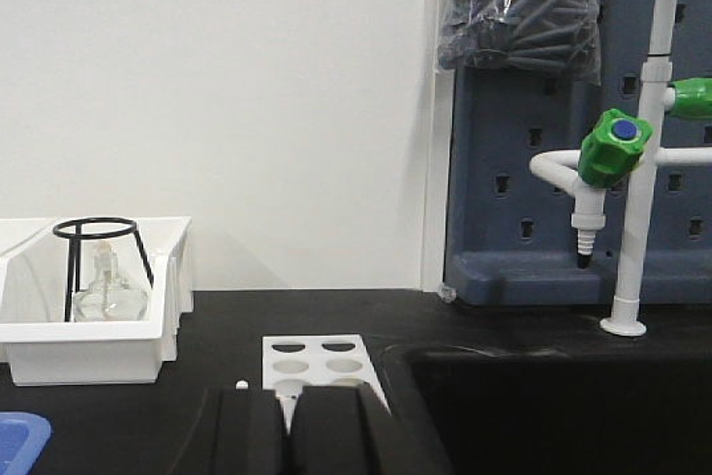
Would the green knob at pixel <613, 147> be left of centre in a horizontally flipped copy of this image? yes
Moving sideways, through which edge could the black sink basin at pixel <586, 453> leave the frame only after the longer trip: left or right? left
